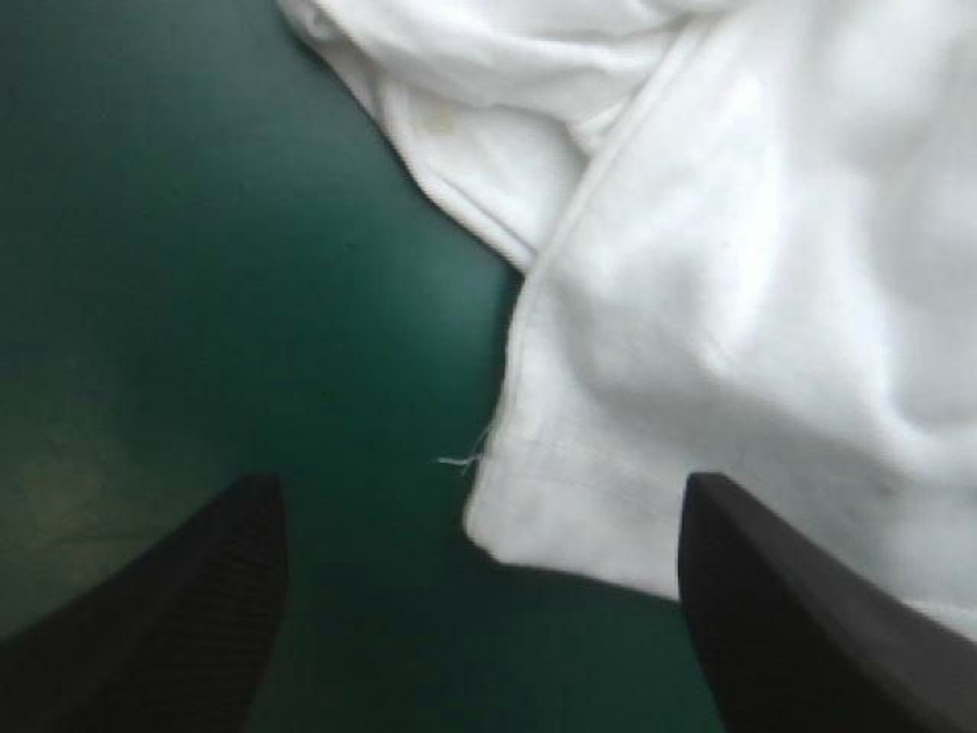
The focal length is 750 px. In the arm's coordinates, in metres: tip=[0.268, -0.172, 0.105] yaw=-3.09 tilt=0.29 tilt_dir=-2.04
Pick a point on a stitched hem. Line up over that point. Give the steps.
Stitched hem: pixel (588, 458)
Where the gripper would land: (468, 471)
Error right in the picture ≈ 0.024 m
Error up in the picture ≈ 0.002 m
Picture right, in the arm's axes = (cos(yaw), sin(yaw)) = (cos(-3.09), sin(-3.09)) = (-0.999, -0.052)
Picture up, in the arm's axes = (-sin(yaw), cos(yaw)) = (0.052, -0.999)
Move = error right × picture right + error up × picture up = 0.024 × (-0.999, -0.052) + 0.002 × (0.052, -0.999) = (-0.024, -0.003) m
Goal = tip + move = (0.268, -0.172) + (-0.024, -0.003) = (0.244, -0.175) m
Distance to move = √((-0.024)² + (-0.003)²) = 0.024 m
Already lined up (within 0.02 m)? 0.024 ≥ 0.02, so no
